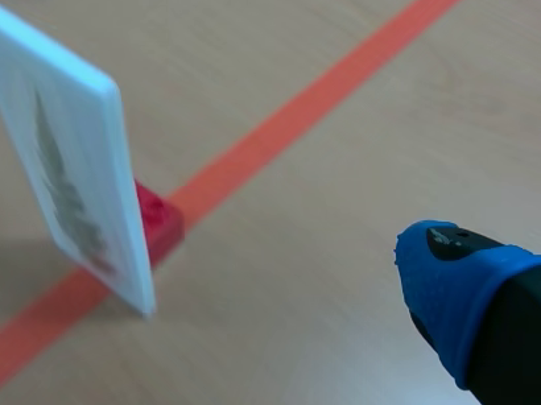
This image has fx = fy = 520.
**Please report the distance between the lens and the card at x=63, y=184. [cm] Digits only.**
16.9

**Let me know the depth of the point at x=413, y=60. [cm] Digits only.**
29.7

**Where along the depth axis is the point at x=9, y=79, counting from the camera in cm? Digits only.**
14.4

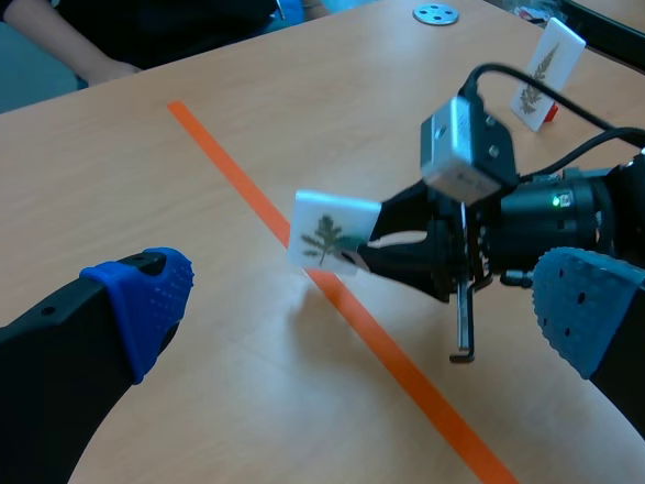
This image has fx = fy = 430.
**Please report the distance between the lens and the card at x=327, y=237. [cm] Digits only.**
31.4

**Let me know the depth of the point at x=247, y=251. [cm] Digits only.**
40.4

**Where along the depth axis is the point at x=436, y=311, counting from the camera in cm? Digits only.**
36.7

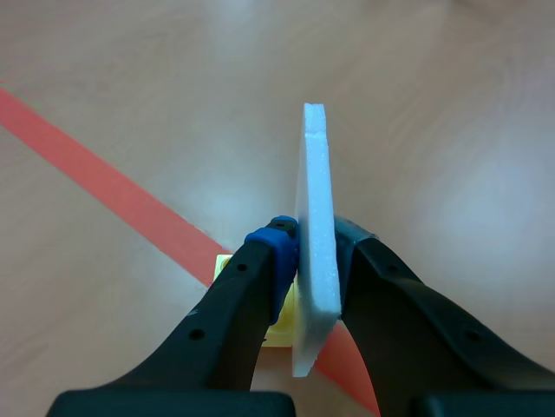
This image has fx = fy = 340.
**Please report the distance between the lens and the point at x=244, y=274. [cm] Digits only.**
8.8

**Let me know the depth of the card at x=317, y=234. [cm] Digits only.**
8.8

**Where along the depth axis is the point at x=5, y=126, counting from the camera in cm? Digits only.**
22.4

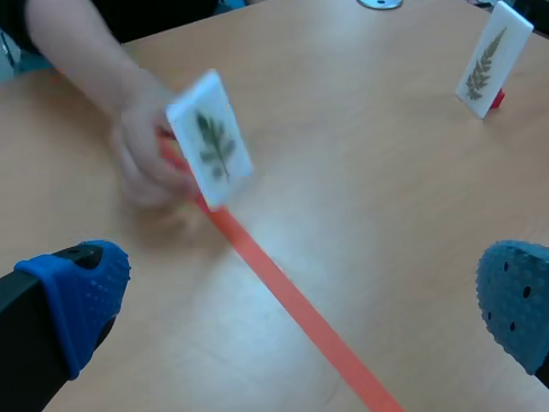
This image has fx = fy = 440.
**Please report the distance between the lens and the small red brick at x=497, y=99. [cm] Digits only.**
55.1

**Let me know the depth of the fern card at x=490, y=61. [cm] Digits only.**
52.2

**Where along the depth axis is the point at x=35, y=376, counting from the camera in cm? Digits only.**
8.3

